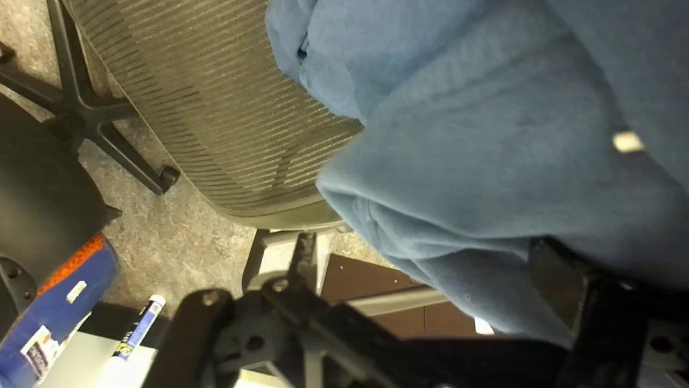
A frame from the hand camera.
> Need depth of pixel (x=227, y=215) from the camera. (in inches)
28.9 inches
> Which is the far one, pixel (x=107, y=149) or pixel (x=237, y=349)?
pixel (x=107, y=149)
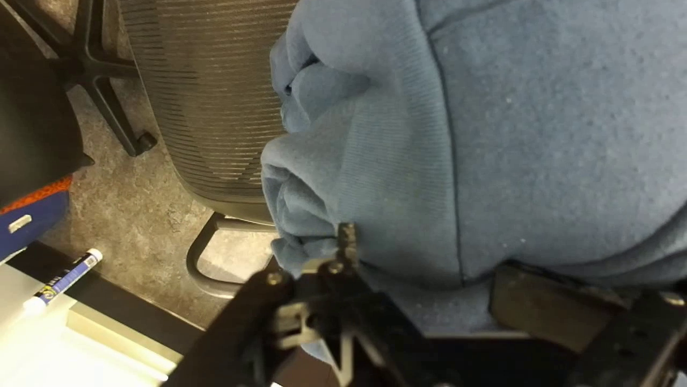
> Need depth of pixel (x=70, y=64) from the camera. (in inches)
43.3 inches
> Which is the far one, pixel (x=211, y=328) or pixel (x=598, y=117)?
pixel (x=598, y=117)
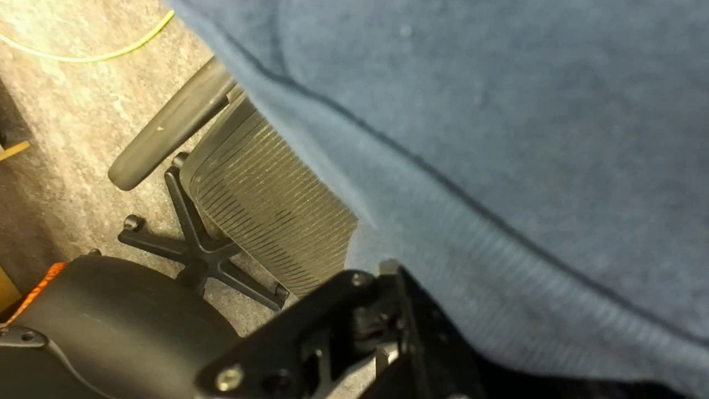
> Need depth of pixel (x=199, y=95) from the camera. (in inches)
14.5 inches
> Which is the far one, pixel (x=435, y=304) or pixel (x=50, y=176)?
pixel (x=50, y=176)
